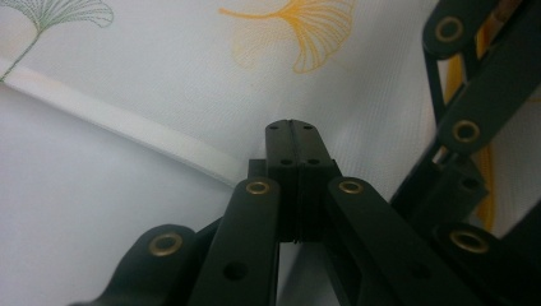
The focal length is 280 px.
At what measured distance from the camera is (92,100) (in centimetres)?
11.6

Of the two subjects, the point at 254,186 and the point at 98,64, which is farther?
the point at 98,64

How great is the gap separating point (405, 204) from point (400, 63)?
8.3 centimetres

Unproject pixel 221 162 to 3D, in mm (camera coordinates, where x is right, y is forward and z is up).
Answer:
(-19, 108, -4)

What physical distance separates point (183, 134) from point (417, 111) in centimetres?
10.0

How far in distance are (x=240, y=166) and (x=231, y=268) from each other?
0.230 feet

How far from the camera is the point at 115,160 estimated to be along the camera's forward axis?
0.109m

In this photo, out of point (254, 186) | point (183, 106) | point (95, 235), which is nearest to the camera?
point (254, 186)

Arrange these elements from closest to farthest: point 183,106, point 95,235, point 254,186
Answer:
point 254,186 < point 95,235 < point 183,106

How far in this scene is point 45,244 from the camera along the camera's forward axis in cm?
9.5

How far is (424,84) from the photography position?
0.125 meters

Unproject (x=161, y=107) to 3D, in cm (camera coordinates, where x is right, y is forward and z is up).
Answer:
(-4.6, 11.6, 1.9)

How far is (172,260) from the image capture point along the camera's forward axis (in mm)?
39

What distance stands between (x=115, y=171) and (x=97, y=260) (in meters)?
0.033

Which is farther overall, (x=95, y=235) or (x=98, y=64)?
(x=98, y=64)

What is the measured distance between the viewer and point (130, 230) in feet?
0.320

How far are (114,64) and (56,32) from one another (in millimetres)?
32

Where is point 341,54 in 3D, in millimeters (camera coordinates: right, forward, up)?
(32, 125, 45)

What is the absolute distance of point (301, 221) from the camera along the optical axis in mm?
68

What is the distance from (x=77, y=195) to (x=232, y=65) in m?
0.081

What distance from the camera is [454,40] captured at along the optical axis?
2.54 inches

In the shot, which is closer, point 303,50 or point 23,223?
point 23,223

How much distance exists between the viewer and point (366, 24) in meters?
0.129
